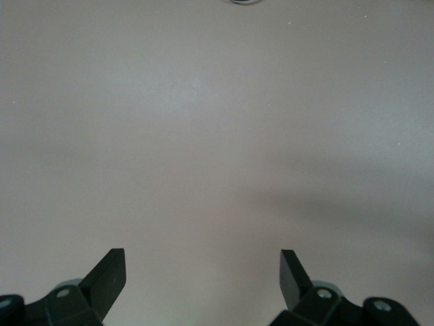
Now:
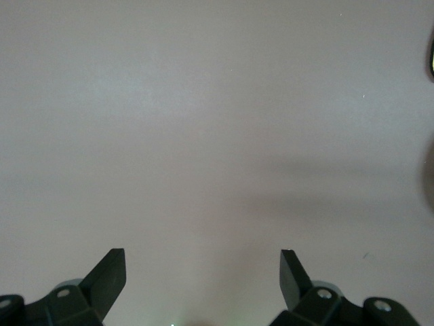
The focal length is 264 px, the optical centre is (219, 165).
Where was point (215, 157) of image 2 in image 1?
[244, 187]
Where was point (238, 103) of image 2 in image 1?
[272, 138]
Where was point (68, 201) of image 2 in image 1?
[100, 210]
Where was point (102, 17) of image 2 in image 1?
[152, 44]
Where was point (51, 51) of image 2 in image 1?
[102, 71]
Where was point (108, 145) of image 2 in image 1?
[143, 163]
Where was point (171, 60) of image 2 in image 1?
[212, 90]
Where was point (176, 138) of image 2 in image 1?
[209, 164]
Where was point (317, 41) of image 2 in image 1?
[358, 86]
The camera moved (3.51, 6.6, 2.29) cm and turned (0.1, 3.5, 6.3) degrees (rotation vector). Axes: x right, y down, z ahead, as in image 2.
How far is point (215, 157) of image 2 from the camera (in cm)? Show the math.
In image 1: (244, 187)
Lens distortion: small
Corrected for the turn = (244, 187) rotated by (-0.1, -3.5, -6.3) degrees = (230, 185)
Disparity in y = 185 - 157 = 28 px
Pixels from centre = 185 - 165 = 20 px
Depth = (focal length × move down - pixels from centre × move ahead) / disparity = (264 × 6.6 - 20 × 2.29) / 28 = (1742.4 - 45.8) / 28 = 1696.6 / 28 = 60.6 cm
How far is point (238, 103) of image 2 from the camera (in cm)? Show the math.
In image 1: (272, 138)
Lens distortion: small
Corrected for the turn = (272, 138) rotated by (-0.1, -3.5, -6.3) degrees = (252, 134)
Disparity in y = 134 - 103 = 31 px
Pixels from centre = 134 - 165 = -31 px
Depth = (focal length × move down - pixels from centre × move ahead) / disparity = (264 × 6.6 - (-31) × 2.29) / 31 = (1742.4 - (-70.99)) / 31 = 1813.39 / 31 = 58.5 cm
